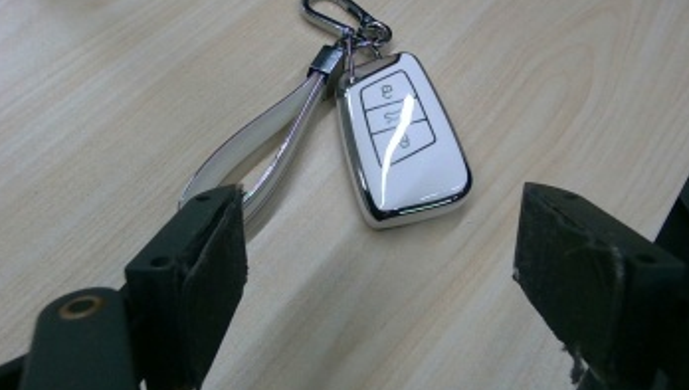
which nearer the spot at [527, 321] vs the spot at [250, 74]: the spot at [527, 321]
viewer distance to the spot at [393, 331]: 14.3cm
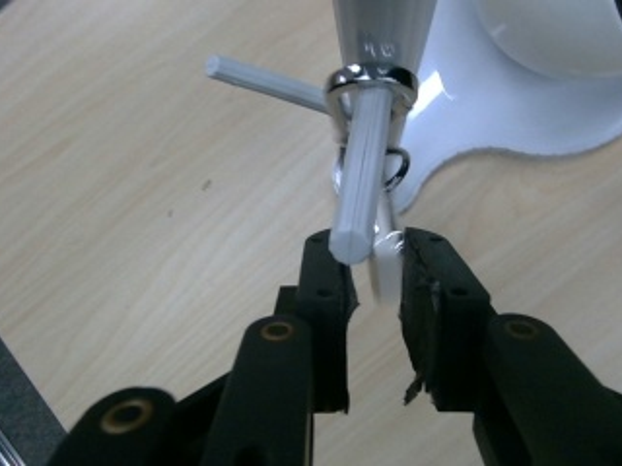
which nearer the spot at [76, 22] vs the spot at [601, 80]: the spot at [601, 80]
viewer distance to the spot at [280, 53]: 30.3cm
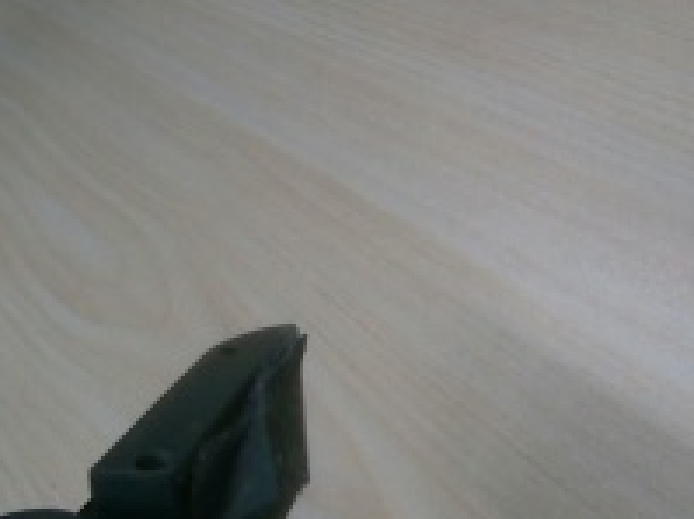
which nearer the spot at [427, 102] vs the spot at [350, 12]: the spot at [427, 102]
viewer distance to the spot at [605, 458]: 11.7cm
